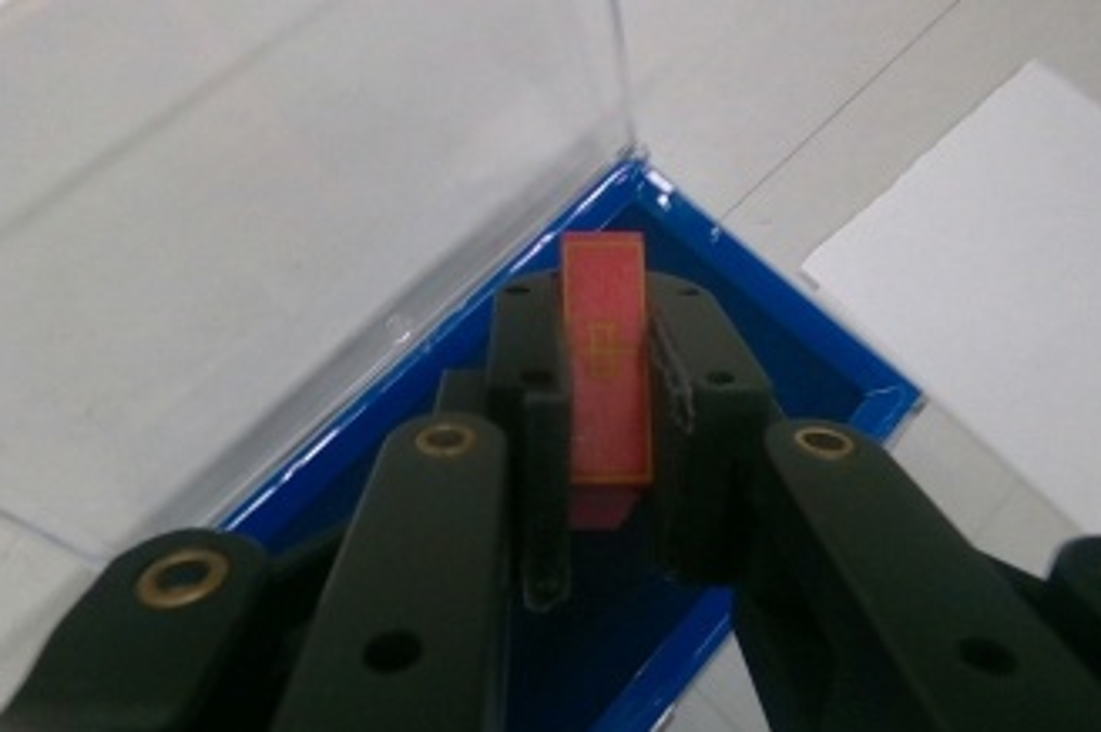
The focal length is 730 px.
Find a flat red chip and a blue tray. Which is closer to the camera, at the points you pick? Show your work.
Flat red chip: pixel (605, 384), depth ≈ 10.4 cm
Blue tray: pixel (820, 360), depth ≈ 15.4 cm
Compare the depths: 10.4 < 15.4
Closer to the camera: flat red chip
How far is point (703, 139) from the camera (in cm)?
18.7
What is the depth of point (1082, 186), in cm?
19.0
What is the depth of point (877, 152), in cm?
18.9
